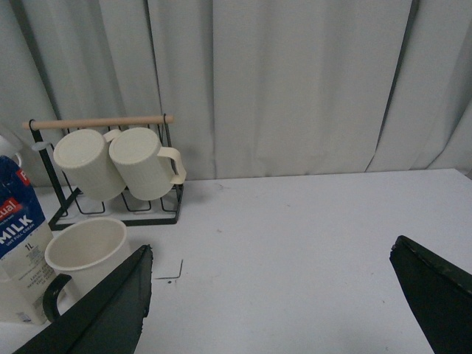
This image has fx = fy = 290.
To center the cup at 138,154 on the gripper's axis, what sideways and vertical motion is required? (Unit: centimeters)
15 left / 11 down
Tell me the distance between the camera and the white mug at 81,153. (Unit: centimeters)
42
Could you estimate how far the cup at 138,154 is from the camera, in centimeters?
42
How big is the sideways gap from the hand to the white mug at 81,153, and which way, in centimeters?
23 left
